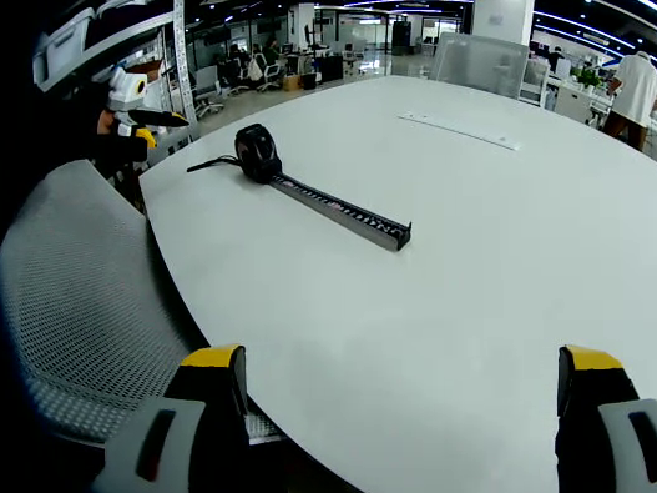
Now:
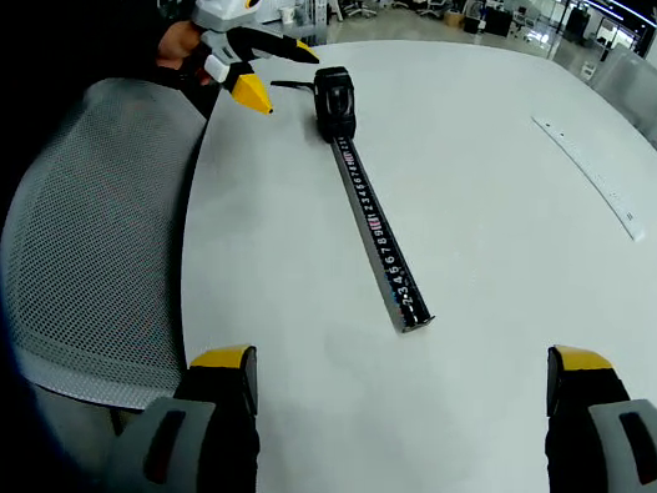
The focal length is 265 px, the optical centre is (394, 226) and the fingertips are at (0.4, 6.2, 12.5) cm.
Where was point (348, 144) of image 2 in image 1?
[281, 176]
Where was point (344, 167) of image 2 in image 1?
[290, 190]
